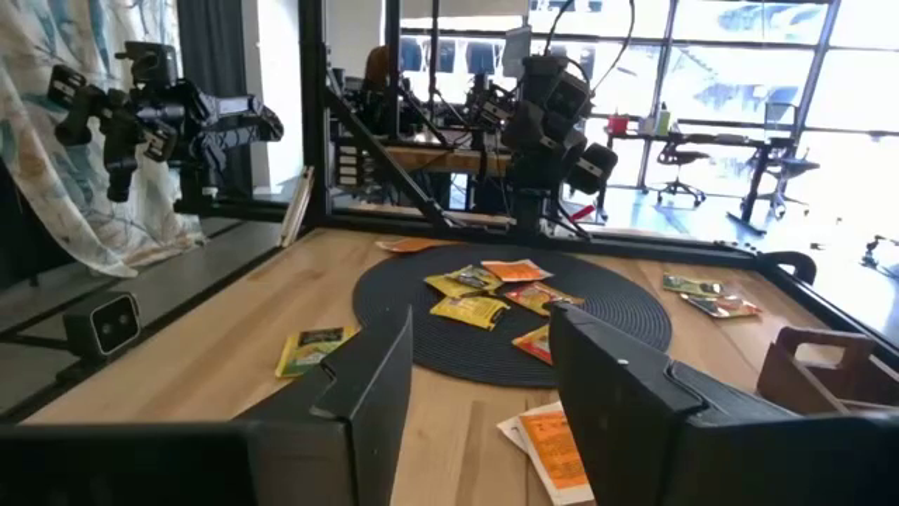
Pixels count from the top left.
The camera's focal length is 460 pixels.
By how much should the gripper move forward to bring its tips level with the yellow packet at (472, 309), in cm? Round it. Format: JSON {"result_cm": 37}
